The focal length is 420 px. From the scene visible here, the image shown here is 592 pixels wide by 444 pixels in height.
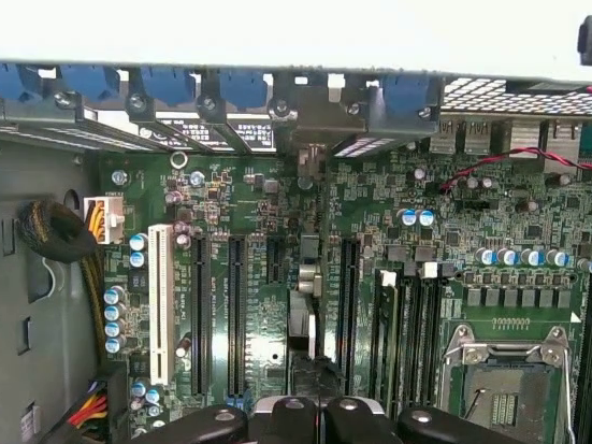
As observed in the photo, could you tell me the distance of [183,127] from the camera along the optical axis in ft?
0.460

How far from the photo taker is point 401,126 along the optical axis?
12.1 cm

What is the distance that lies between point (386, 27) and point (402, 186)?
0.524 feet

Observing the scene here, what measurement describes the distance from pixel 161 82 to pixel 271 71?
3.9 cm

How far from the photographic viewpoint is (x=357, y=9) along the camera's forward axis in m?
0.079

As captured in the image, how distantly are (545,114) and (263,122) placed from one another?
144 mm

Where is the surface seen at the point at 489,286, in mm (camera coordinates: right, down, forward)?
(109, 37, 237)

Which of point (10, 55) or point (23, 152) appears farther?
point (23, 152)

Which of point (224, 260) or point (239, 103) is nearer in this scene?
point (239, 103)

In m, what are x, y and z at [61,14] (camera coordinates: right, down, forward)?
(-0.042, -0.037, 0.077)

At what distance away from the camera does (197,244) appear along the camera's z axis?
8.95 inches

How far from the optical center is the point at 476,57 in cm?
8.0

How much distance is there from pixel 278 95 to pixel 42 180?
4.98 inches

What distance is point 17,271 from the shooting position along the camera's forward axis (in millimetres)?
170

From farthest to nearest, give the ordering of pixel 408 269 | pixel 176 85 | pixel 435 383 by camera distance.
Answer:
1. pixel 435 383
2. pixel 408 269
3. pixel 176 85

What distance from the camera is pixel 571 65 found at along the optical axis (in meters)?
0.082

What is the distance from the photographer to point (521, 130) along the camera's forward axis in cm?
20.4

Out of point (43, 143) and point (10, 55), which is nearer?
point (10, 55)

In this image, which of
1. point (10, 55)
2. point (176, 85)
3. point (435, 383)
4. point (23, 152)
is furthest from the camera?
point (435, 383)

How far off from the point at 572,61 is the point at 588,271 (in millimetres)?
201

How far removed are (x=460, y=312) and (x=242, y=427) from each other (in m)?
0.179

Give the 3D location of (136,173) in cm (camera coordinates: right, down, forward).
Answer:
(-8.5, -2.6, 22.8)

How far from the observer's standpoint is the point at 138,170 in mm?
228
